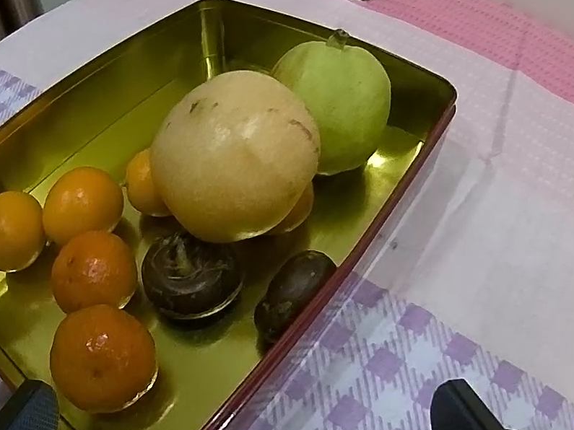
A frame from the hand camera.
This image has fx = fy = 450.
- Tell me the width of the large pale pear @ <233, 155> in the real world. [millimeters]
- About 63 mm
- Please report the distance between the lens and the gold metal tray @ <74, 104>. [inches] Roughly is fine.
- About 9 in
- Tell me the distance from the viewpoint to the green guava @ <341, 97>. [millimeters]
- About 186 mm
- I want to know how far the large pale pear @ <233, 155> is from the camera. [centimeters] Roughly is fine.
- About 14 cm
